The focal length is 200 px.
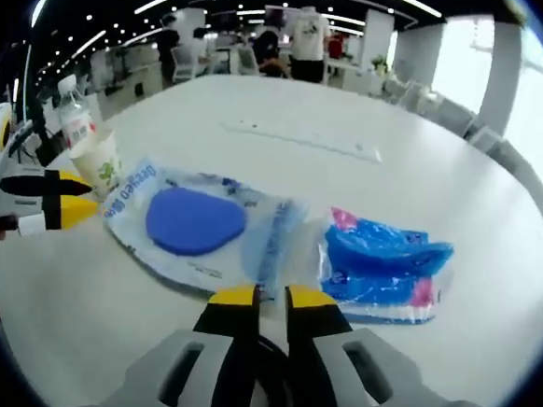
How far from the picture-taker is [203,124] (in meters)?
0.354

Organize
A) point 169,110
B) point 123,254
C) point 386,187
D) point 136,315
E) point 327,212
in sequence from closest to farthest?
point 136,315 → point 123,254 → point 327,212 → point 386,187 → point 169,110

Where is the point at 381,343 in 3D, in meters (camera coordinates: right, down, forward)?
(0.040, 0.051, 0.051)

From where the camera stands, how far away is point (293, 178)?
244mm

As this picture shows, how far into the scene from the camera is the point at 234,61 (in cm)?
263.1

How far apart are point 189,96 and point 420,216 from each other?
0.649 m

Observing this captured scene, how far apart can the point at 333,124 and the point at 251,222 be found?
321mm

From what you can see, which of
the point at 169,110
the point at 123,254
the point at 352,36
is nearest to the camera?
the point at 123,254

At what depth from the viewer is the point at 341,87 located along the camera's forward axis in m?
2.311

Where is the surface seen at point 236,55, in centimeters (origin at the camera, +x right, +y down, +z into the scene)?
(-57.5, -242.8, 256.0)

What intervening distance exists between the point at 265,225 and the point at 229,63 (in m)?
3.496

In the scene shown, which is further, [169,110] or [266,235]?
[169,110]

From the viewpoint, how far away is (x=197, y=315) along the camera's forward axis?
124mm

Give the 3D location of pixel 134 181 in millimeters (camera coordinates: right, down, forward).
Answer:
(-161, -25, 193)

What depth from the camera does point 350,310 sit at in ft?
0.414

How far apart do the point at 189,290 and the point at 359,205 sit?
19.7 centimetres

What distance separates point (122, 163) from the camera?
0.254 m

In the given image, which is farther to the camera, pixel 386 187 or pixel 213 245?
pixel 386 187

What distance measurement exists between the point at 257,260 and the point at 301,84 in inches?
30.44

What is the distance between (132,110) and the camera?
45.8 cm

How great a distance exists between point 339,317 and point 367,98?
0.864 m

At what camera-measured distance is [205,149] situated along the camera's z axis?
284mm

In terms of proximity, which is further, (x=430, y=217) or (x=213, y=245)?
(x=430, y=217)
